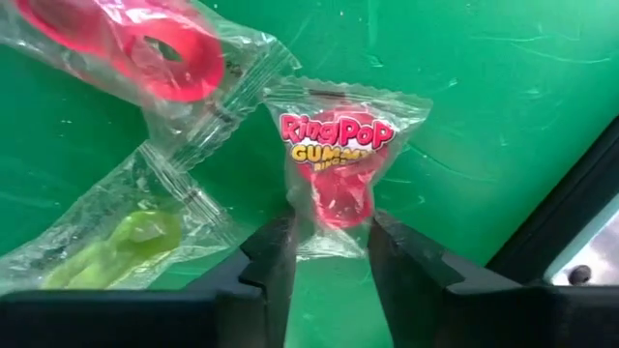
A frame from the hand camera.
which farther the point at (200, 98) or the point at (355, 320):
The point at (355, 320).
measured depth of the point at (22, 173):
8.9 centimeters.
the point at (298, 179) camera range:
9.7 centimeters.
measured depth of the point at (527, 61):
9.7 centimeters.
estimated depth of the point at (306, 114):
8.9 centimeters.
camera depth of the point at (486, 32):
8.9 centimeters.
